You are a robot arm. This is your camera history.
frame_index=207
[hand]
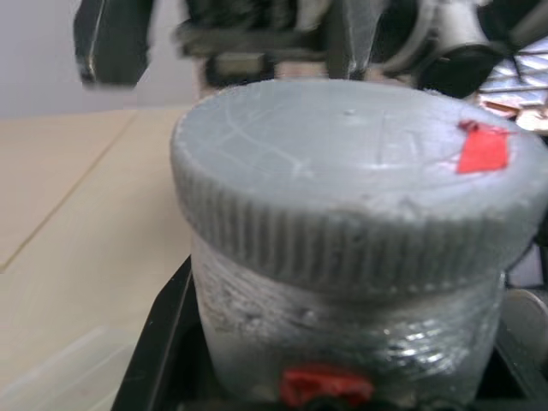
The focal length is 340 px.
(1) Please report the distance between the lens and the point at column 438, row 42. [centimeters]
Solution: 26.0
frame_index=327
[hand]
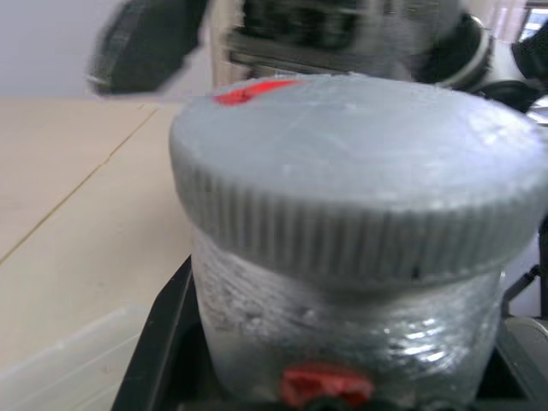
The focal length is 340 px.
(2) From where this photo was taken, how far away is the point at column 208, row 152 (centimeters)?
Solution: 6.1
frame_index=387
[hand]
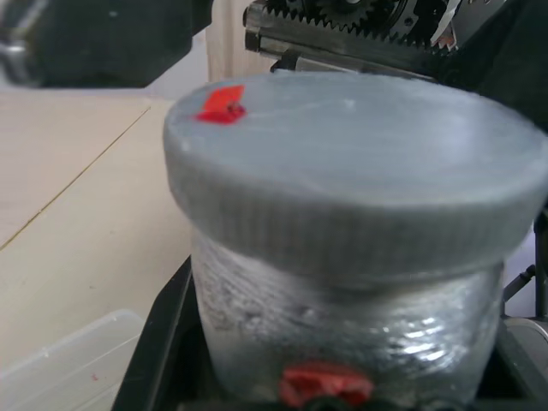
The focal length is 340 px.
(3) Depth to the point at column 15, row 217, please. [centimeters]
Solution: 32.8
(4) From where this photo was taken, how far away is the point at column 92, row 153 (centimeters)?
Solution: 45.4
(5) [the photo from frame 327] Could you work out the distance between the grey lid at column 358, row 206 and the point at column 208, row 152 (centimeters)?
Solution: 2.8
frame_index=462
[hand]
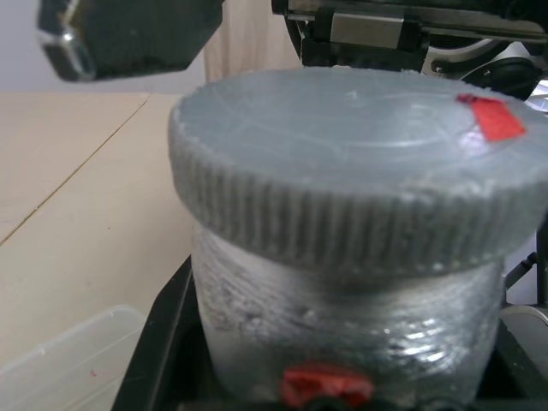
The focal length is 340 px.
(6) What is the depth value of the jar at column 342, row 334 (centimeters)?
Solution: 5.7
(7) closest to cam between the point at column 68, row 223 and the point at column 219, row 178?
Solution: point at column 219, row 178
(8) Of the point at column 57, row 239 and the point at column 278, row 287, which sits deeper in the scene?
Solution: point at column 57, row 239
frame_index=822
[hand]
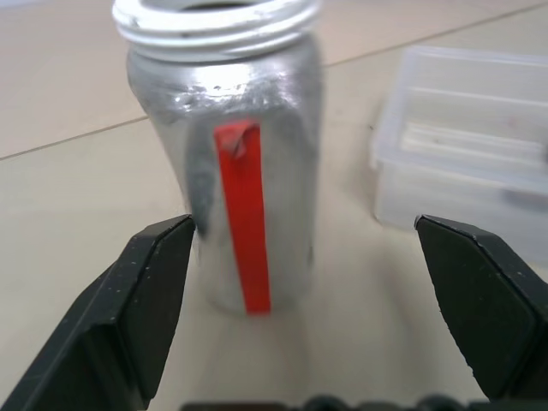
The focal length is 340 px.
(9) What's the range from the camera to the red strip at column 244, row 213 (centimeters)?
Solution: 9.0
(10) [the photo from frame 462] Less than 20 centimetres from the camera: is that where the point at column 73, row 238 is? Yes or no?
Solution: no
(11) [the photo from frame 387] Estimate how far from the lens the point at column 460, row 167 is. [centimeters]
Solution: 6.1
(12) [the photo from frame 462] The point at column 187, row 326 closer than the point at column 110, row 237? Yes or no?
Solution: yes
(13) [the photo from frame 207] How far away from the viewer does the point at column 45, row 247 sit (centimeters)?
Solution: 31.8
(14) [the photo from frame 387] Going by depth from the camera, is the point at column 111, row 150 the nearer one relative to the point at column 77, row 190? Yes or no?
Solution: no
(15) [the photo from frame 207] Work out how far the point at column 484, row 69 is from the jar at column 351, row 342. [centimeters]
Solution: 29.0
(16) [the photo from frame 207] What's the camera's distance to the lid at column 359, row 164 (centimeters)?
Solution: 5.5
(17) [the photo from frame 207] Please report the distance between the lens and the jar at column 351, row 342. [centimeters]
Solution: 5.6
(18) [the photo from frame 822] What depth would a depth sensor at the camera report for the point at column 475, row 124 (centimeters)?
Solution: 20.3
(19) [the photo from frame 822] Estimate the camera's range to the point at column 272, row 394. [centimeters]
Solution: 11.0
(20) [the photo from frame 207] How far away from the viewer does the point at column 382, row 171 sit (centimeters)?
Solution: 5.3
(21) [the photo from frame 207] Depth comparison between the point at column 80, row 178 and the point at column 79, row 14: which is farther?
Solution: point at column 80, row 178
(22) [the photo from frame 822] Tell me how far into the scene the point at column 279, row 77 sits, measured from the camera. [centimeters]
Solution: 7.6
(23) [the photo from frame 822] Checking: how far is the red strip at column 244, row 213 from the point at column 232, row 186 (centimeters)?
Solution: 0.9
